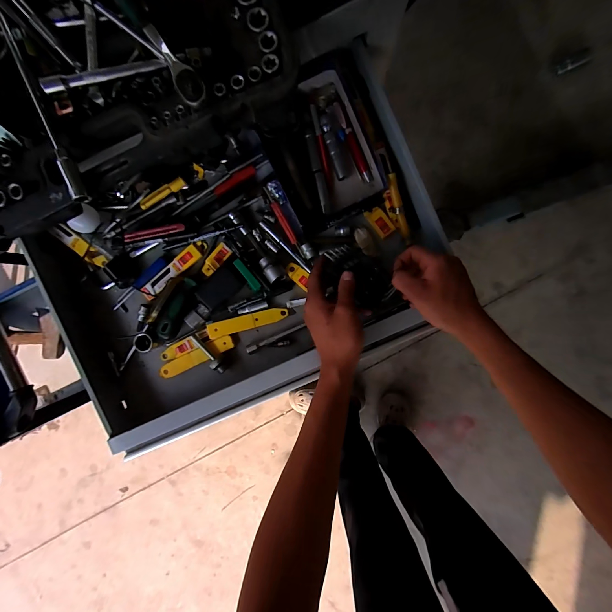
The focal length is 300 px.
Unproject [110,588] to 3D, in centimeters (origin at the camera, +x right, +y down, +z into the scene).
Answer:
(-76.1, 110.0, 115.2)

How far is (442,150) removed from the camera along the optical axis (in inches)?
41.01

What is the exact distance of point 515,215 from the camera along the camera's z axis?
39.16 inches

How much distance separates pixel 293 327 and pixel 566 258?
1147 millimetres

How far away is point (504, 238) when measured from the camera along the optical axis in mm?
1035

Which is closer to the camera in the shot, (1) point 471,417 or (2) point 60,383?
(2) point 60,383

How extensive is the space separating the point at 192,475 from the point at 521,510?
1.267m

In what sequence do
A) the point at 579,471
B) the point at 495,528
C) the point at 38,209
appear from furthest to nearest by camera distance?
the point at 495,528, the point at 38,209, the point at 579,471

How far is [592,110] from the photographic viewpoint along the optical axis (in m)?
0.961

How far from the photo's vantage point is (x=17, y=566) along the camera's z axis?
1.144 meters

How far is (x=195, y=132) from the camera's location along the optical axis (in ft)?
1.015

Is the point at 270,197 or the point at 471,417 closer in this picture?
the point at 270,197

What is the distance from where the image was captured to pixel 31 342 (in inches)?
30.49

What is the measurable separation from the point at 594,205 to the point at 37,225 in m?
1.442

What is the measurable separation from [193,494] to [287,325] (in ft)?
3.564

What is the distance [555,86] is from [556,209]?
445mm

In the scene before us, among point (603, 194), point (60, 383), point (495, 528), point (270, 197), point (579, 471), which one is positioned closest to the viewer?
point (579, 471)

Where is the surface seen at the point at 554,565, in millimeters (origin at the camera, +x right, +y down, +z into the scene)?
(946, 988, 1127)

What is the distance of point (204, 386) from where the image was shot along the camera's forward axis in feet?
1.581

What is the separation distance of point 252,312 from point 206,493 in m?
1.076

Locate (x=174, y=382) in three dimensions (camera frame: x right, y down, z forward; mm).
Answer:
(-217, 126, 488)

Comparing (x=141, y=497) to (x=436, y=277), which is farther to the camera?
(x=141, y=497)

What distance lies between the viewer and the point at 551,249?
104.1 centimetres
